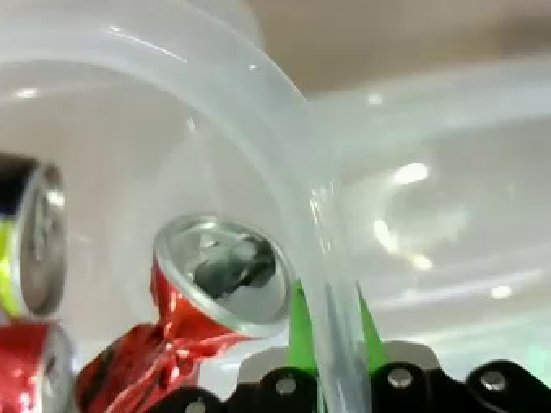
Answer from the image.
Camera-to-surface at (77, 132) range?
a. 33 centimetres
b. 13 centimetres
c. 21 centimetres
a

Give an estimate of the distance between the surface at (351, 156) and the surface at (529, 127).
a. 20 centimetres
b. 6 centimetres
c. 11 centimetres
c

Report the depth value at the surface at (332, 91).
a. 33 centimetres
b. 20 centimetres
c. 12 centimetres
a

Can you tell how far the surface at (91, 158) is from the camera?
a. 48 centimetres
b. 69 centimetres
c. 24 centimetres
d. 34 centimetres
d

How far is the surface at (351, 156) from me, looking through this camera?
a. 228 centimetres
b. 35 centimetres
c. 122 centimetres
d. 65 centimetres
b

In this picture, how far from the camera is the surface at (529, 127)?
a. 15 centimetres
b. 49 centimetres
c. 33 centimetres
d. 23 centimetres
c

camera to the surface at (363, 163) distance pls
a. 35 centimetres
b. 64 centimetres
a

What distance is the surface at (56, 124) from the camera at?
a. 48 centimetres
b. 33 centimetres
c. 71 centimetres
b

